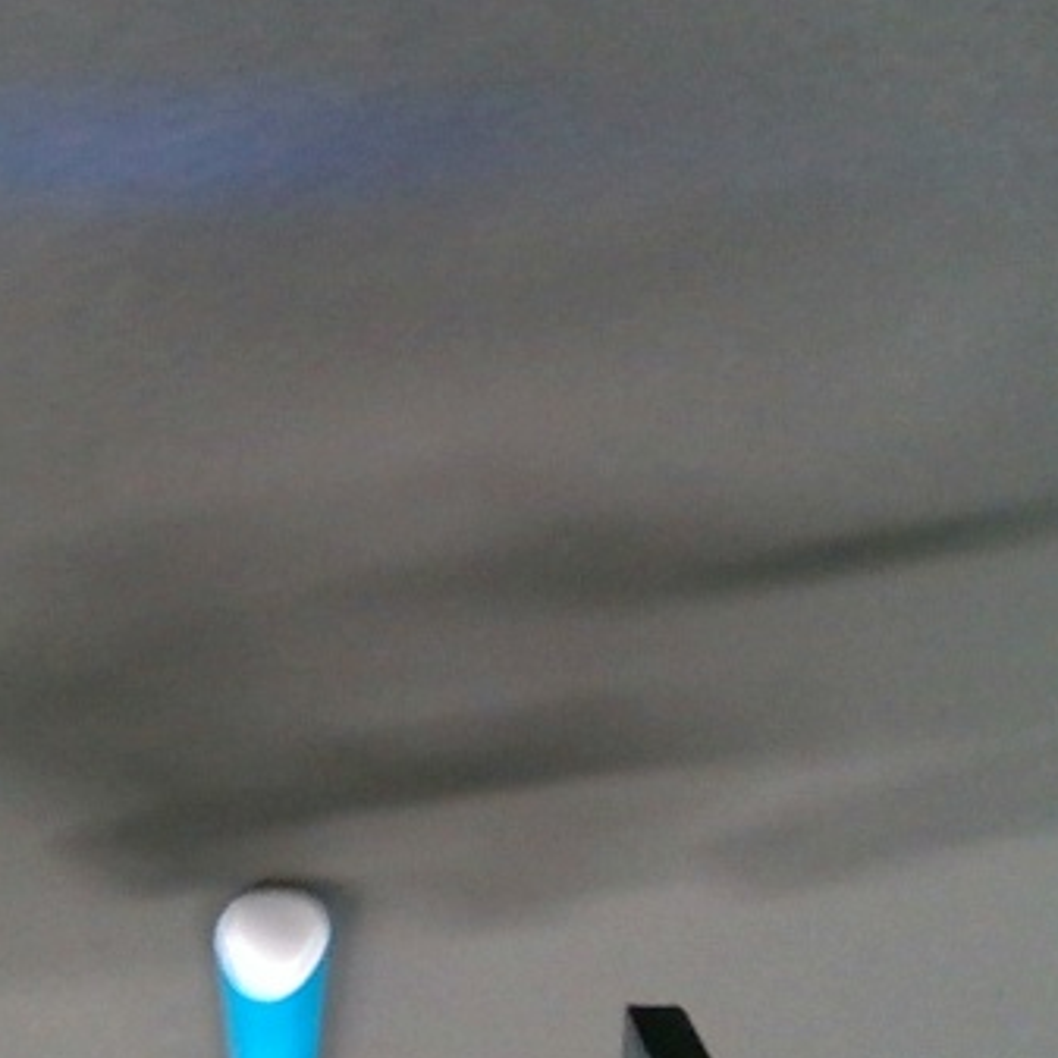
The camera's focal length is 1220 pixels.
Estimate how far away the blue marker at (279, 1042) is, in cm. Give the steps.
Actual size ≈ 1.5 cm
Opposite edges: (224, 1042), (321, 1042)
Size in the image = 321 − 224 = 97 px
Distance = focal length × actual size ÷ size in the image = 1220 × 1.5 ÷ 97 = 18.9 cm
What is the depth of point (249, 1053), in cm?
18.3
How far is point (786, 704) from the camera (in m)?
0.124
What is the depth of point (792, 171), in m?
0.075
